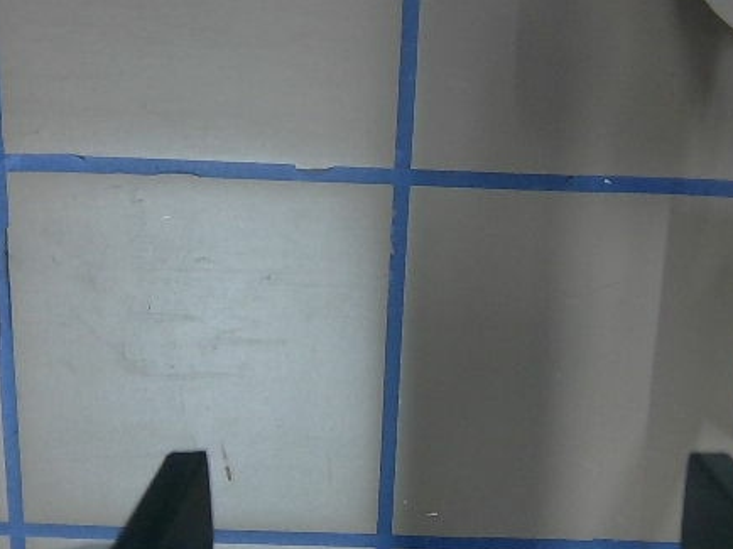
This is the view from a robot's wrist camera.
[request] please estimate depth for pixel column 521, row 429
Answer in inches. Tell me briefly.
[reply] In camera coordinates, pixel column 521, row 429 has a depth of 19.5in.
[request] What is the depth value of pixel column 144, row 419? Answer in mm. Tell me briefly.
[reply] Relative to the camera, pixel column 144, row 419 sits at a depth of 497mm.
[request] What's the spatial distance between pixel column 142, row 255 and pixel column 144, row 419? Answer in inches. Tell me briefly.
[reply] The straight-line distance between pixel column 142, row 255 and pixel column 144, row 419 is 4.1in.
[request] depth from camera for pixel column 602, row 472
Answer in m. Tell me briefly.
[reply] The camera is separated from pixel column 602, row 472 by 0.500m.
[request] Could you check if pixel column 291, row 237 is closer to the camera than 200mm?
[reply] no
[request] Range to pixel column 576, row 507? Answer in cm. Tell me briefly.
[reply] The camera sees pixel column 576, row 507 at a depth of 50.5cm.
